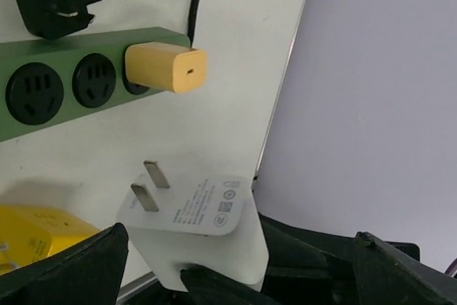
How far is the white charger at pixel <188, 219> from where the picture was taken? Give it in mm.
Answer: 154 mm
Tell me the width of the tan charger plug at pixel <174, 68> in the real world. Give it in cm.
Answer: 3 cm
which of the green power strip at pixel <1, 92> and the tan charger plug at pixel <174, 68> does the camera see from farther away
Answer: the tan charger plug
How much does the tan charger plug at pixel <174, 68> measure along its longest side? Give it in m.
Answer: 0.06 m
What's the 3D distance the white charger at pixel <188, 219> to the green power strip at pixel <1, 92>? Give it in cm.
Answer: 14 cm
